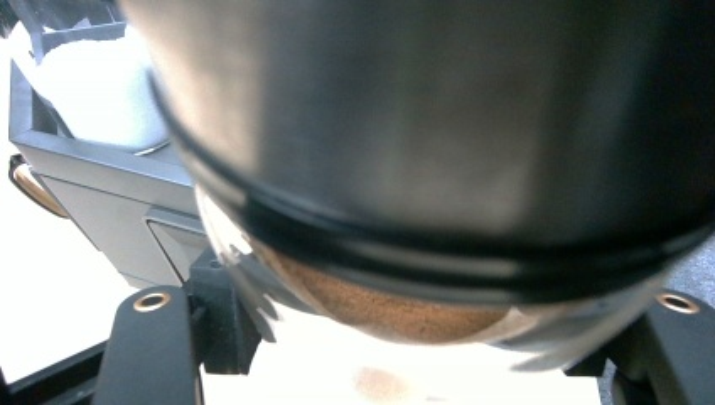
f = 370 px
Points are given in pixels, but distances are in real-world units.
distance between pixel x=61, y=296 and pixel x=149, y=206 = 193 millimeters
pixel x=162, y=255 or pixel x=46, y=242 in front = pixel x=162, y=255
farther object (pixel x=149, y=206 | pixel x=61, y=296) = pixel x=61, y=296
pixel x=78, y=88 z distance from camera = 163 millimeters
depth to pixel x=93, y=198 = 174 millimeters
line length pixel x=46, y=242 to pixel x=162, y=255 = 211 millimeters
